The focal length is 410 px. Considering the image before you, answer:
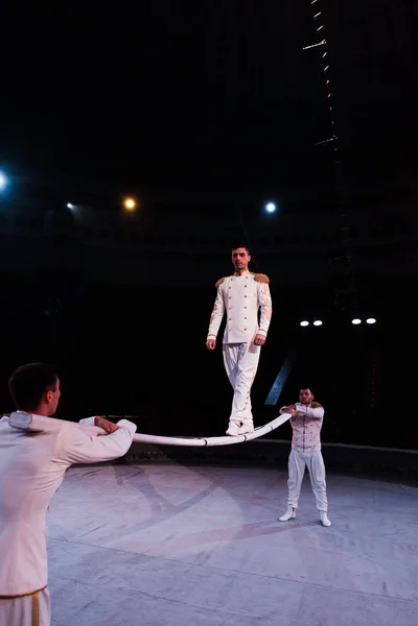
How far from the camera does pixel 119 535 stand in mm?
6539

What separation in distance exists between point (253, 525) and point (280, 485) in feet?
9.43

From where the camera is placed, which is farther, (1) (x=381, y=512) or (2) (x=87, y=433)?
(1) (x=381, y=512)

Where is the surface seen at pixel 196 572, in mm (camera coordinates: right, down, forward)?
(-151, 3264, 5215)

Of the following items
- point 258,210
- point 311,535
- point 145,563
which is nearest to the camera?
point 145,563

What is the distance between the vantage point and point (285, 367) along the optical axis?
52.9 ft

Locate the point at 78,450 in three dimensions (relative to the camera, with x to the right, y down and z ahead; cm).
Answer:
(-71, 75, 226)

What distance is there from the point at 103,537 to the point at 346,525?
159 inches

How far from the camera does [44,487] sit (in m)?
2.25

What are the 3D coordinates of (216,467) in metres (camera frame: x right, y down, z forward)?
(0.22, 4.37, 11.67)

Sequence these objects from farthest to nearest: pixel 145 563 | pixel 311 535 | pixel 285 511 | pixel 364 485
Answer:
pixel 364 485, pixel 285 511, pixel 311 535, pixel 145 563

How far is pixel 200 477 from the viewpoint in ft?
34.8

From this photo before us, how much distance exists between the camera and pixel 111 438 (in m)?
2.39

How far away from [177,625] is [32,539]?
2.60 meters

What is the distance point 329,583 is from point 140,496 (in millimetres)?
4988

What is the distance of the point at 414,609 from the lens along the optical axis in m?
4.34

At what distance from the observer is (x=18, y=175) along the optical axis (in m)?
14.1

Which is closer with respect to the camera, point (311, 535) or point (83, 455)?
point (83, 455)

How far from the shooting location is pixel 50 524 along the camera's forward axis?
6.98 m

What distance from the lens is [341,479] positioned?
10.4 m

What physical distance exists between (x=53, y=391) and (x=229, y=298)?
10.9 ft

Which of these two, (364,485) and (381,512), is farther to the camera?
(364,485)

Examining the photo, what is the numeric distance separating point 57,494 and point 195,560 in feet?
14.6
